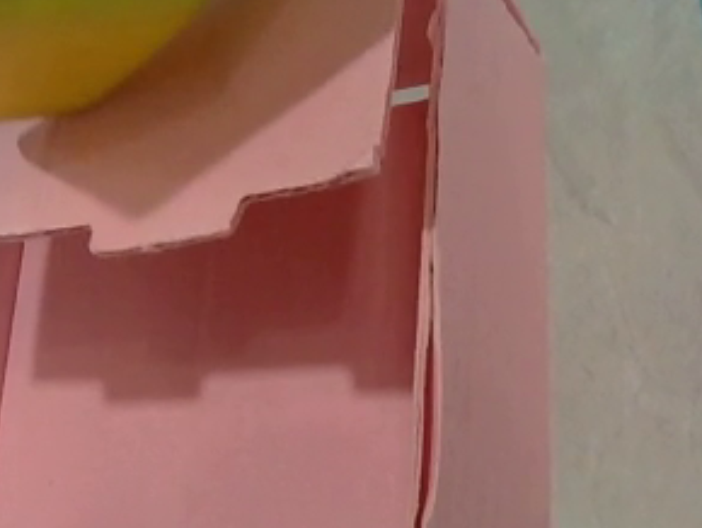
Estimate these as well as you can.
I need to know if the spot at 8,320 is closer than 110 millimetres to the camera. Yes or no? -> no
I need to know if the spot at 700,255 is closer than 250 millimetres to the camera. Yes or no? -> no
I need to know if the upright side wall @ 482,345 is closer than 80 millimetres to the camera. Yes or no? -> no
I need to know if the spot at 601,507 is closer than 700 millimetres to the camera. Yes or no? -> yes
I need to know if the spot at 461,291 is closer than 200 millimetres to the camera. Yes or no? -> yes
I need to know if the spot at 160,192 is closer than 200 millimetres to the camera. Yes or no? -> yes
